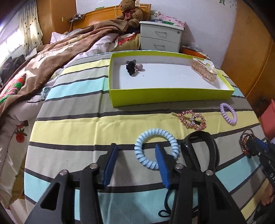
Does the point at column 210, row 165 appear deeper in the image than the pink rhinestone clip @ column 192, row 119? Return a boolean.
False

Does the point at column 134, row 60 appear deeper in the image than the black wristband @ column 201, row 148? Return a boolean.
True

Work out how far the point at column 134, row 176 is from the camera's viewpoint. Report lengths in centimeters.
10.6 cm.

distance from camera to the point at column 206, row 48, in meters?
0.895 m.

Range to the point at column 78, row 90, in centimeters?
18.5 cm.

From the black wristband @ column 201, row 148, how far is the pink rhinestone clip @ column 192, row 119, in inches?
1.8 in.

